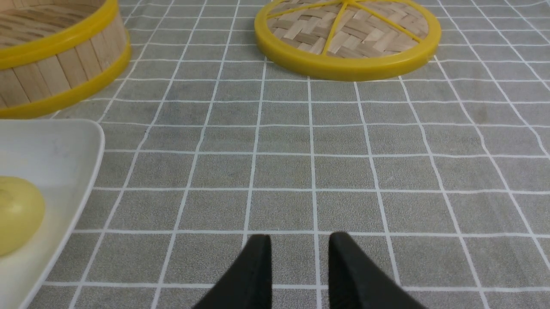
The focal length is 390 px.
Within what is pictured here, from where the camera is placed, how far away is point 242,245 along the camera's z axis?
26.2 cm

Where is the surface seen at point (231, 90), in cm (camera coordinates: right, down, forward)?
(-5.4, -7.5, 40.6)

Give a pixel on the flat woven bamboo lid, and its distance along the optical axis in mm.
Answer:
(348, 36), 434 mm

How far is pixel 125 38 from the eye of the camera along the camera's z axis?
446 millimetres

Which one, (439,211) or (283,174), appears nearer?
(439,211)

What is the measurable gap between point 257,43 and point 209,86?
96mm

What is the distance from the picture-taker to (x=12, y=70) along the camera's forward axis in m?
0.340

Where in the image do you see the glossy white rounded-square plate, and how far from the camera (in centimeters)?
(64, 141), 32.3 centimeters

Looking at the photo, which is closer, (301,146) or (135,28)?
(301,146)

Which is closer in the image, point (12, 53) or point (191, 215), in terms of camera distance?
point (191, 215)

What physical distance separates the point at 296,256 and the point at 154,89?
0.825 feet

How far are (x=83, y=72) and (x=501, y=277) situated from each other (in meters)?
0.395

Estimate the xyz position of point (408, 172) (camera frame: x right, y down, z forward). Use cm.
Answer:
(10.0, 0.8, 31.3)

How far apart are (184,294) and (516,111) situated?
0.338 m

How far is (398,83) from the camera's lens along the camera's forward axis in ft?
1.354

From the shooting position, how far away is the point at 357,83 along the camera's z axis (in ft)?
1.357

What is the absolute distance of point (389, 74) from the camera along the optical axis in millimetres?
417

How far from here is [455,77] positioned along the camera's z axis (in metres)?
0.421

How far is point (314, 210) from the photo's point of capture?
11.19 inches
